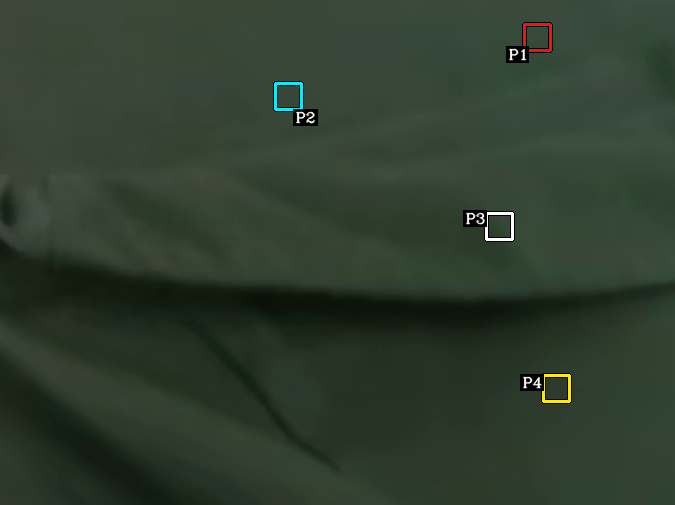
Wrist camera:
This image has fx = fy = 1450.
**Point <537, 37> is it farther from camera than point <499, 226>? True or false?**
True

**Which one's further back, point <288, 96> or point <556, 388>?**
point <288, 96>

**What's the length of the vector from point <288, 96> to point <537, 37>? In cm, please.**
7.2

